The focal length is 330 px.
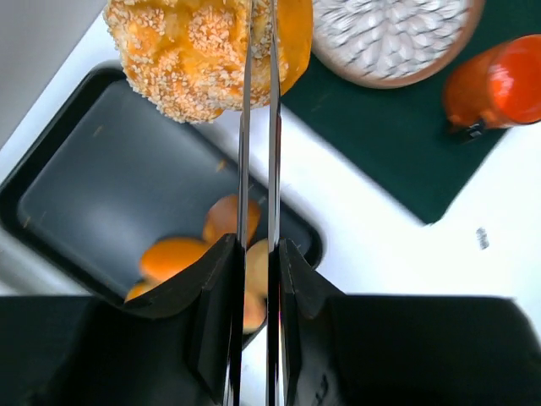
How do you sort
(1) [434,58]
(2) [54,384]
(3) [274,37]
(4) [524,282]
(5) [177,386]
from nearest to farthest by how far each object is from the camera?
(2) [54,384] → (5) [177,386] → (3) [274,37] → (1) [434,58] → (4) [524,282]

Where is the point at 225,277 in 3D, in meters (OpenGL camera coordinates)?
(-0.015, -0.024, -0.112)

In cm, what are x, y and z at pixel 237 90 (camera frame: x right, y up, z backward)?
(-1.6, 5.3, -15.4)

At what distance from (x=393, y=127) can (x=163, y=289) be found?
0.383 m

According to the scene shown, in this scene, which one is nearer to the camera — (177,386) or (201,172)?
(177,386)

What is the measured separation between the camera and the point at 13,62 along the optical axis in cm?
35.6

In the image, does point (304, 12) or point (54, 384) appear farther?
point (304, 12)

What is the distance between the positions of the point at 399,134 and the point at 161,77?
32.4 cm

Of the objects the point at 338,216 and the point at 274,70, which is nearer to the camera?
the point at 274,70

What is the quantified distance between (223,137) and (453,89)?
27.5 centimetres

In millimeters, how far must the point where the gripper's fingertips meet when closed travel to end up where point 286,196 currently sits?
267

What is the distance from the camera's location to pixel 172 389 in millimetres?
66

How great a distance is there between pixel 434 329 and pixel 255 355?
17.96 inches

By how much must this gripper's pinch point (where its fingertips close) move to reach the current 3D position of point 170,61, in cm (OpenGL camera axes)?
(-4.2, 8.6, -0.9)

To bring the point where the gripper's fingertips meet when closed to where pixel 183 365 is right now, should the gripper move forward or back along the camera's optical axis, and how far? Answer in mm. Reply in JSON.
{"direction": "back", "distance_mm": 84}

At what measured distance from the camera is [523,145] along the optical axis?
42.7 centimetres

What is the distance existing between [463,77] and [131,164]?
1.288ft

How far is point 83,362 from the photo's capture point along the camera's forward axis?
0.037 meters

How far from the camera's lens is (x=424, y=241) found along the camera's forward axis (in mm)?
437

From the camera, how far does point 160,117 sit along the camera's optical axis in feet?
1.268

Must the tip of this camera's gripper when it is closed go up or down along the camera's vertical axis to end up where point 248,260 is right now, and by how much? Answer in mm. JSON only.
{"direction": "down", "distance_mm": 46}

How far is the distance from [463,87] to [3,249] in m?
0.576

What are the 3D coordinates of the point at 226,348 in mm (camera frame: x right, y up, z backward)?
(-17, -54, -125)

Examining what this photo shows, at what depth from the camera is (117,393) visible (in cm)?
4.5

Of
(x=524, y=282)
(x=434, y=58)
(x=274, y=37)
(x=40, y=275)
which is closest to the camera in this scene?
(x=274, y=37)

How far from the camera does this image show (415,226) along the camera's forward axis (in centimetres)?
43.3

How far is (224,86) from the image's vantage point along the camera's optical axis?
0.155 meters
